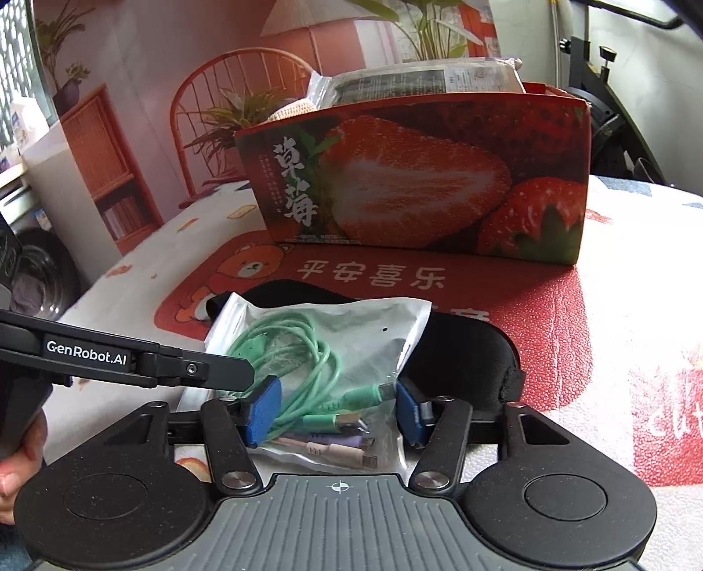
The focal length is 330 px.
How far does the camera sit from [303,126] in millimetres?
243

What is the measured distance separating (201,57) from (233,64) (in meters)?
0.09

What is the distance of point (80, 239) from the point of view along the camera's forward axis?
109.4cm

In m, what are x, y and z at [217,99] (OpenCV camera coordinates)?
(-0.298, -0.517, 0.660)

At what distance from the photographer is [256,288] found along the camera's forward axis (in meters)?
0.29

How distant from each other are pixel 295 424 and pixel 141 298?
30.9 centimetres

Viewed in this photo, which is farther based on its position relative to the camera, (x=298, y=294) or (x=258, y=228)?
(x=258, y=228)

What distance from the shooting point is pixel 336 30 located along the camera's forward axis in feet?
1.90

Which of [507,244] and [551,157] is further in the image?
[507,244]

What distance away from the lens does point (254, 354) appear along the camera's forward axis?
0.18 meters

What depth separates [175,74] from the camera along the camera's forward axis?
594mm

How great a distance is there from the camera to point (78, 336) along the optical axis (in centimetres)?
9.6

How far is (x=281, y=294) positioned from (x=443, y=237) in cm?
14.1

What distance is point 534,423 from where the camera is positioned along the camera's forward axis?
0.07 m

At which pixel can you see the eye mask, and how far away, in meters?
(466, 352), 0.159 meters

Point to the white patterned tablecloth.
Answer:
(650, 308)

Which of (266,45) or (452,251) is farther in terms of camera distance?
(266,45)

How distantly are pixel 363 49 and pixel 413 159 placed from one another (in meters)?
0.65

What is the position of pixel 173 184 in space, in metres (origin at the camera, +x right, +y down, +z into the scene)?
(-0.452, -0.340, 0.786)
